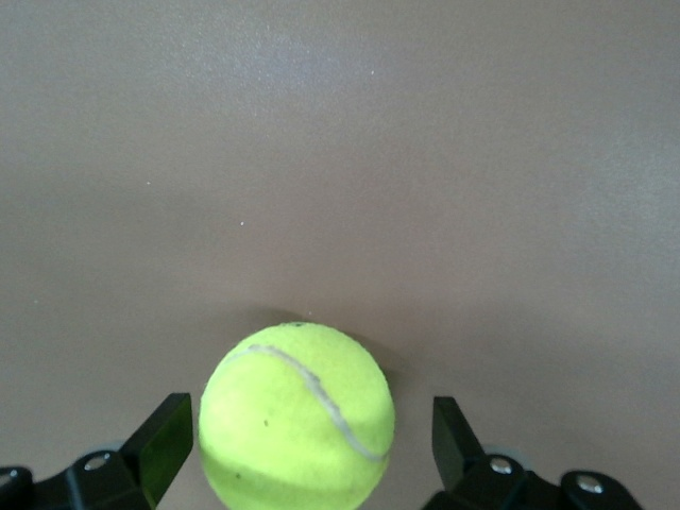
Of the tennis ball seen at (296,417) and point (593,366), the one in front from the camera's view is the tennis ball seen at (296,417).
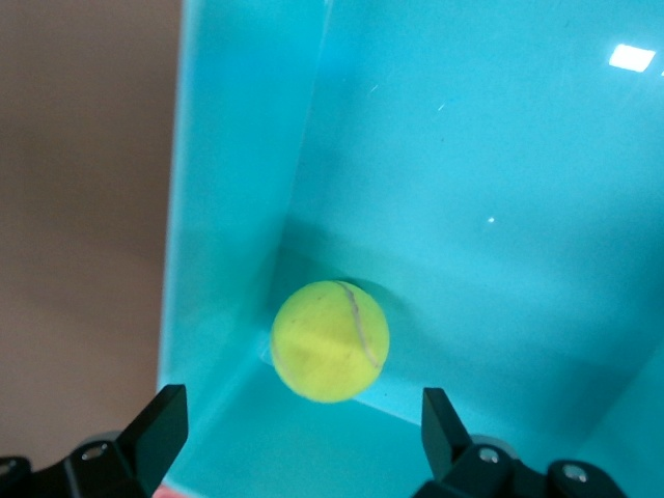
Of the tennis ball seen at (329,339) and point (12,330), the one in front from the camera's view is the tennis ball seen at (329,339).
